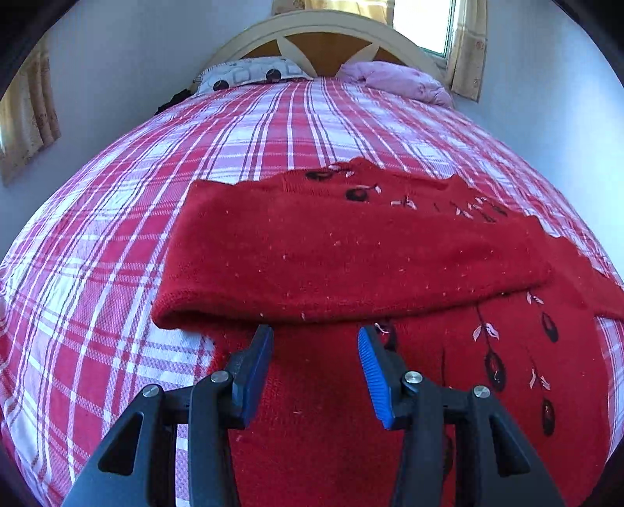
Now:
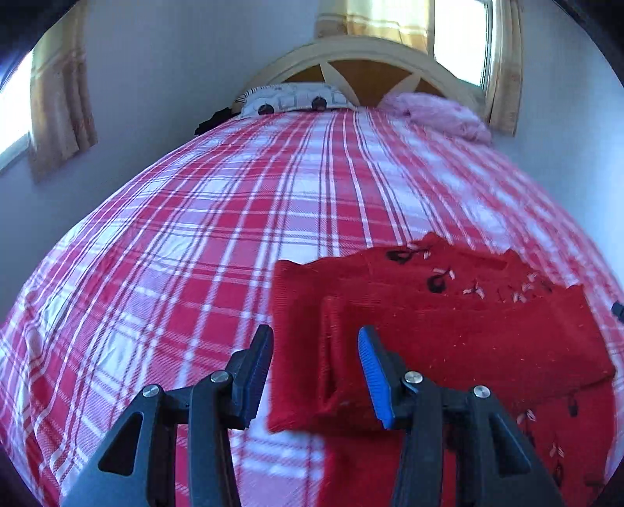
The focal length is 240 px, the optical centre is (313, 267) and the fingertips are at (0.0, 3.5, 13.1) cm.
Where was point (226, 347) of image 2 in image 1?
[142, 265]
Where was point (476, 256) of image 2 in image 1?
[411, 178]
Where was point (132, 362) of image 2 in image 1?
[69, 294]
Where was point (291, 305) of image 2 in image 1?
[197, 215]
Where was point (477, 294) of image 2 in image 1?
[408, 205]
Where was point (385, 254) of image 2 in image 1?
[304, 174]
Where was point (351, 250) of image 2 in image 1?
[270, 176]
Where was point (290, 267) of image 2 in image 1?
[200, 183]
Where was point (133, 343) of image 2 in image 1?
[73, 278]
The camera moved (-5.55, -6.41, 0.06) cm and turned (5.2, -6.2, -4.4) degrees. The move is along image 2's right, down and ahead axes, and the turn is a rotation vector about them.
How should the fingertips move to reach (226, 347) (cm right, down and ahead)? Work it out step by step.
In image 1: (142, 265)
Lens distortion: too large to triangulate
Depth ≈ 18.3 cm
Right of the camera ≈ -7.3 cm
Down from the camera ≈ 6.7 cm
Offset = (right, down, depth) − fingertips = (-7.3, 6.7, 18.3) − (0.0, 3.5, 13.1) = (-7.3, 3.2, 5.2) cm
Would closing now pinch that exact spot? no
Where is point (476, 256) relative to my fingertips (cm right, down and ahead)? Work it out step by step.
In image 1: (411, 178)
Lens distortion: too large to triangulate
Depth ≈ 26.4 cm
Right of the camera ≈ 21.6 cm
Down from the camera ≈ -1.4 cm
Offset = (right, down, depth) − fingertips = (21.6, -1.4, 26.4) − (0.0, 3.5, 13.1) = (21.6, -4.9, 13.3) cm
Would closing now pinch that exact spot? no
